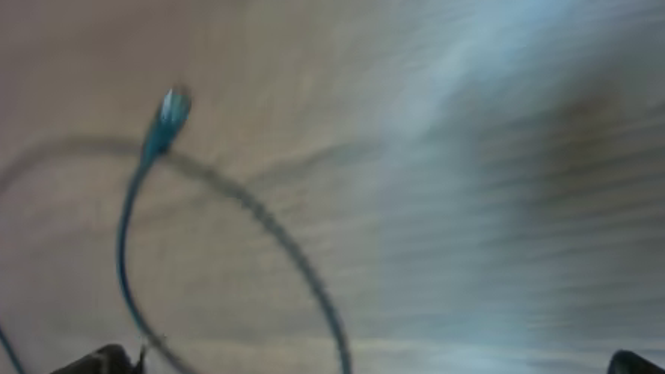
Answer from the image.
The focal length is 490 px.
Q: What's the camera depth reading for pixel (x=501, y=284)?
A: The depth is 9.6 inches.
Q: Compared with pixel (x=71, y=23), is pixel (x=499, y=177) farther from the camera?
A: Nope.
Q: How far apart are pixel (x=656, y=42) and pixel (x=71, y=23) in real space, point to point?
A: About 12.6 inches.
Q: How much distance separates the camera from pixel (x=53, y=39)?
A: It's about 12.8 inches away.
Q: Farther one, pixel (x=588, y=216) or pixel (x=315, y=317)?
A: Looks like pixel (x=315, y=317).
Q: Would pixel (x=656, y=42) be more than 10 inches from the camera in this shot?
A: Nope.
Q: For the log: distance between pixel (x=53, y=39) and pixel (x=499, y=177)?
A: That's roughly 11.3 inches.
